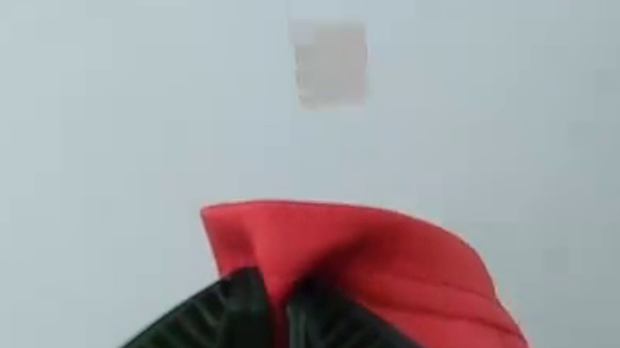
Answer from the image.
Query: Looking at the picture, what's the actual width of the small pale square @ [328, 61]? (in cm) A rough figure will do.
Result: The small pale square @ [328, 61]: about 6 cm.
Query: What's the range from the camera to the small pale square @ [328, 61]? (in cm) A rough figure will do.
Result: It's roughly 58 cm from the lens.
